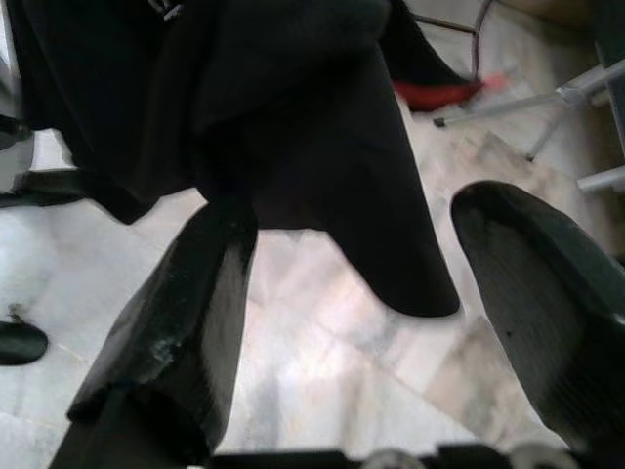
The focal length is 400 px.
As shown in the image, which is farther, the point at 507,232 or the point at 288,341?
the point at 288,341

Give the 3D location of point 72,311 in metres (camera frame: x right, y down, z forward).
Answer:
(-0.403, 0.136, 0.657)

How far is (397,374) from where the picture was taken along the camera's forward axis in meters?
0.89

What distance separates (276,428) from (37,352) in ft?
1.44

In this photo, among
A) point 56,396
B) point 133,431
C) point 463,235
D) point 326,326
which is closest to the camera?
point 133,431

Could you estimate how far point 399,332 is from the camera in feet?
3.03

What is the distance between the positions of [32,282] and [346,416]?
2.088 feet

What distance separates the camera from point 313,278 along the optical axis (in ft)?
2.93

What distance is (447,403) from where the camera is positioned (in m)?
0.91

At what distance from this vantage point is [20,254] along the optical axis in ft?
2.14

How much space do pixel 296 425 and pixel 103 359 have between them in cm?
80.2

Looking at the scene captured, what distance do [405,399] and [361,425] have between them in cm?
12.0

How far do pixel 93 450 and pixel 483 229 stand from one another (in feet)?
0.27

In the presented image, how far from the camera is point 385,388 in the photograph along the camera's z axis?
870 millimetres

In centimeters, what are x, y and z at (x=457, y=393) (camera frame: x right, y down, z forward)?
(33.8, 38.3, 92.1)

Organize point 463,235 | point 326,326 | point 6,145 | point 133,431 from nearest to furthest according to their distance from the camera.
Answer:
point 133,431 < point 463,235 < point 6,145 < point 326,326

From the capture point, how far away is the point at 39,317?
635 mm

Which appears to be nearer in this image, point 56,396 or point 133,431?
point 133,431

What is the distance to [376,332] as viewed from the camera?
0.90m

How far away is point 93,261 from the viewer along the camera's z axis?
2.284 feet

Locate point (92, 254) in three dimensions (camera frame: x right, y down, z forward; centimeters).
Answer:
(-39.3, 4.4, 69.9)

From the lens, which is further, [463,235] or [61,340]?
[61,340]
